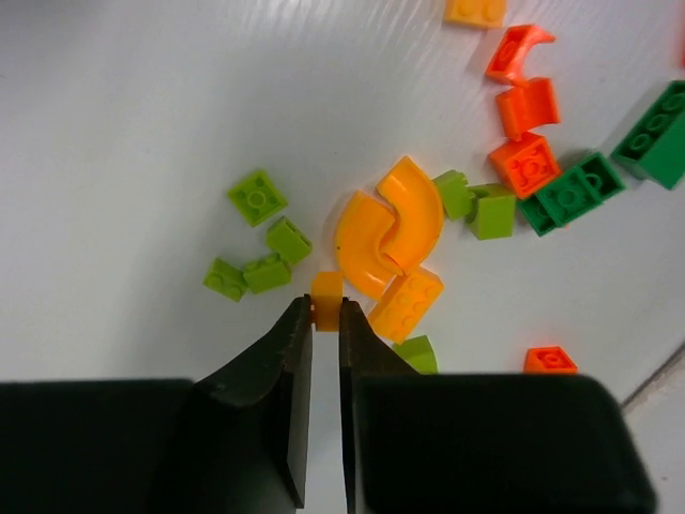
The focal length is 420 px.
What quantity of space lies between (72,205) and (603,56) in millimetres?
191

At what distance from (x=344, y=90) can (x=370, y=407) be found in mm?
123

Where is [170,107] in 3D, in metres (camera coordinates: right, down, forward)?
(-0.057, -0.049, 0.136)

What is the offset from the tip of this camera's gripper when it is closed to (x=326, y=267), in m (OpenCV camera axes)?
(-0.001, -0.015, 0.017)

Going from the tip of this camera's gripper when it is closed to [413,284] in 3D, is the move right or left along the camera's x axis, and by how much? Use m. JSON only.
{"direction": "right", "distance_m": 0.033}

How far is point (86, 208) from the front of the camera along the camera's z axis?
0.485 ft

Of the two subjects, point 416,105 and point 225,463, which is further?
point 416,105

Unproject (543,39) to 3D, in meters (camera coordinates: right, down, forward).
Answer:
(0.059, -0.066, 0.125)

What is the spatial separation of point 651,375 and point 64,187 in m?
0.273

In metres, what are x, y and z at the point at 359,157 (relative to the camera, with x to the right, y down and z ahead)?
(0.004, -0.035, 0.149)

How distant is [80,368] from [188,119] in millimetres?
118

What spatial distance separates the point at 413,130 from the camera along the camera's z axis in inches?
5.77

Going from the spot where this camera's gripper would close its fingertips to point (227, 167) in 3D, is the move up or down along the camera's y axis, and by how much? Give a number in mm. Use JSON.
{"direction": "up", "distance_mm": 50}

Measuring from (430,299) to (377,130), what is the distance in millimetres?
70

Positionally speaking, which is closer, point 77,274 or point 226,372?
point 226,372

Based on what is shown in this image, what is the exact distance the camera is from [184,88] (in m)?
0.134

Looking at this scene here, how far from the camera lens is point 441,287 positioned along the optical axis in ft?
0.552

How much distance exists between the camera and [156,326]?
6.73 inches

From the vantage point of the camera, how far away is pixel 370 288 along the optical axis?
165 millimetres

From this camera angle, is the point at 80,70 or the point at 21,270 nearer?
the point at 80,70

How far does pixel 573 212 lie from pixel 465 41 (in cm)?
6.9

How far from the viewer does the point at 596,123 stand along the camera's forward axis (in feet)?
0.497

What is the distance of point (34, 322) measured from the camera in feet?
0.542

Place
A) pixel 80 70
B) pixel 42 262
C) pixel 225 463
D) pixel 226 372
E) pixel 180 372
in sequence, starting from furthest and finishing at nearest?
pixel 180 372 → pixel 42 262 → pixel 80 70 → pixel 226 372 → pixel 225 463

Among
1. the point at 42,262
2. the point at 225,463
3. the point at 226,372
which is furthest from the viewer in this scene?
the point at 42,262

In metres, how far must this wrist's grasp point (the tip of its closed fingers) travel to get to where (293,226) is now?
0.033

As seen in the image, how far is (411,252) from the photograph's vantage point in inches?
6.27
